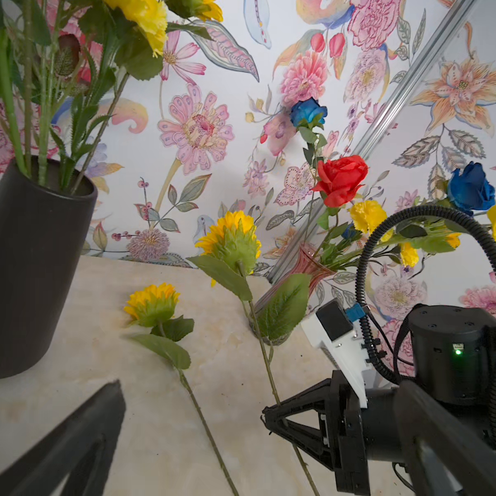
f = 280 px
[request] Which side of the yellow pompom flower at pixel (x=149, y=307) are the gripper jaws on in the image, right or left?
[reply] right
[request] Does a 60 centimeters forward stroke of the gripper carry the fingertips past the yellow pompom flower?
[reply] yes
